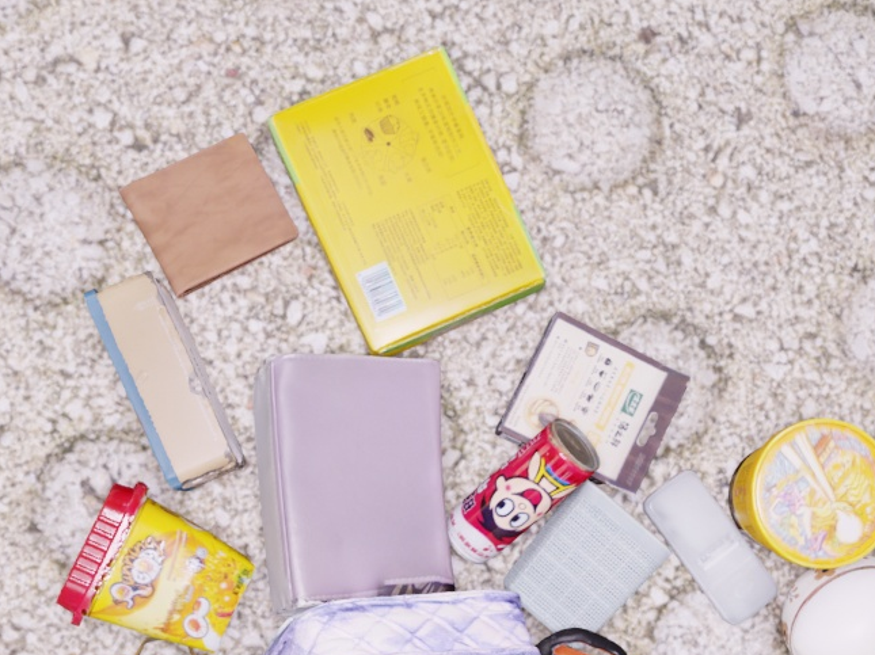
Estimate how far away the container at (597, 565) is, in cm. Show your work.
Opposite edges: (629, 513), (536, 619)
True size parallel to the image plane ≈ 11.5 cm
Apparent size = √((629 − 536)² + (619 − 513)²) = 141 px
Focal length ≈ 1240 px
Depth = focal length × true size ÷ apparent size = 1240 × 11.5 ÷ 141 = 101.1 cm
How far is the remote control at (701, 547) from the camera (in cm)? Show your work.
Opposite edges: (664, 482), (759, 610)
True size parallel to the image plane ≈ 13.6 cm
Apparent size = √((759 − 664)² + (610 − 482)²) = 159 px
Depth = focal length × true size ÷ apparent size = 1240 × 13.6 ÷ 159 = 106.1 cm
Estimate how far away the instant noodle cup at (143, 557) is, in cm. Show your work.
Opposite edges: (84, 541), (234, 611)
True size parallel to the image plane ≈ 13.0 cm
Apparent size = √((234 − 84)² + (611 − 541)²) = 166 px
Depth = focal length × true size ÷ apparent size = 1240 × 13.0 ÷ 166 = 97.1 cm
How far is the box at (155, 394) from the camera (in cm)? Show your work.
Opposite edges: (121, 282), (210, 479)
True size parallel to the image plane ≈ 17.2 cm
Apparent size = √((210 − 121)² + (479 − 282)²) = 216 px
Depth = focal length × true size ÷ apparent size = 1240 × 17.2 ÷ 216 = 98.7 cm
